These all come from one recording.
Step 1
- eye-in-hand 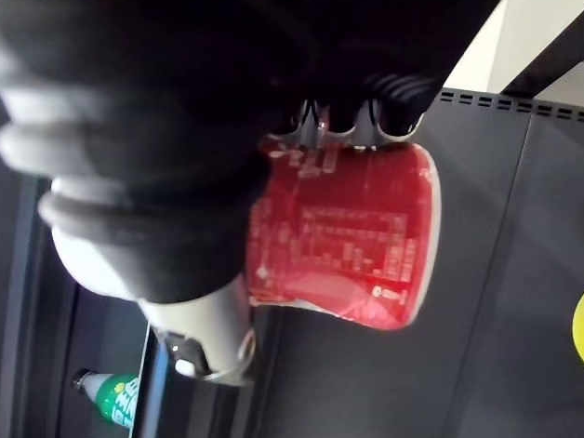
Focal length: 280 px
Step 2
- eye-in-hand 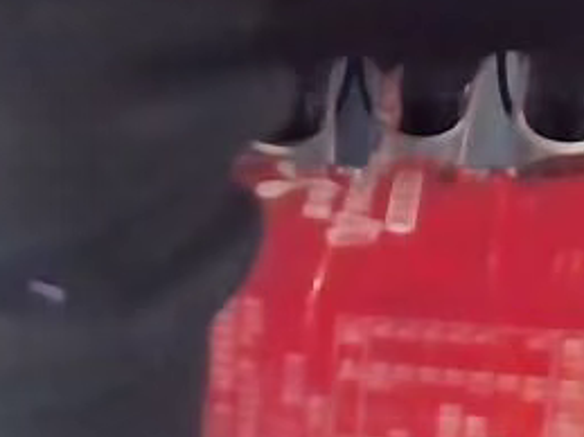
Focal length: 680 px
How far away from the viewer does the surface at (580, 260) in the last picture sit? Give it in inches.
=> About 3.4 inches.
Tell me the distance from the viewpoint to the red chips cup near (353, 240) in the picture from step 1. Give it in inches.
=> 3.5 inches.
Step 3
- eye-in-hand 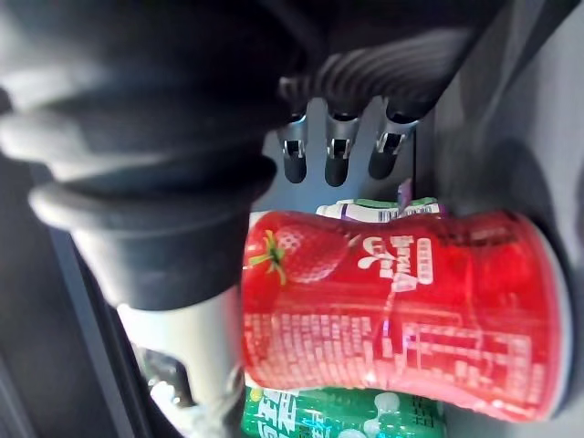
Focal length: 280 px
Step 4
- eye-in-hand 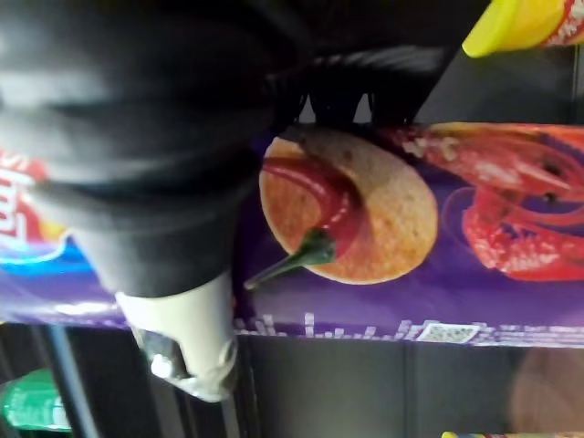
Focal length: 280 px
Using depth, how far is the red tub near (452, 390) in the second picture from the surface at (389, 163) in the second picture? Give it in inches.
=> That's roughly 1.4 inches.
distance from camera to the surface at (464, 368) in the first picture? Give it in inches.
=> Around 15.6 inches.
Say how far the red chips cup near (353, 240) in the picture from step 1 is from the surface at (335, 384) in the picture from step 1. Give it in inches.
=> 17.5 inches or so.
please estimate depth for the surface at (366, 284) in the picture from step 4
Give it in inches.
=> I'd say 3.2 inches.
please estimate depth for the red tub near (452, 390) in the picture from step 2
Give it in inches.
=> Close to 3.3 inches.
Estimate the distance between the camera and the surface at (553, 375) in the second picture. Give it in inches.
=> About 3.3 inches.
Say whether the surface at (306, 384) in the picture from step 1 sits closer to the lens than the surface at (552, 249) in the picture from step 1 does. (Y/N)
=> N
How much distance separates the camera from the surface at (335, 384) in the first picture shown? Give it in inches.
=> Estimated at 17.6 inches.
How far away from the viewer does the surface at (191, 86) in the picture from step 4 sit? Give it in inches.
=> Maybe 1.7 inches.
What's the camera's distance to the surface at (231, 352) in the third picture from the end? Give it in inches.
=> About 3.6 inches.
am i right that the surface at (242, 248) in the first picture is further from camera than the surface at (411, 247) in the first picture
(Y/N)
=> N
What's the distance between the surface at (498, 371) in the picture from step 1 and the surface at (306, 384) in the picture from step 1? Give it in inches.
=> approx 10.9 inches
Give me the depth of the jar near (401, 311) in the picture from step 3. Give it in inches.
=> Estimated at 3.1 inches.
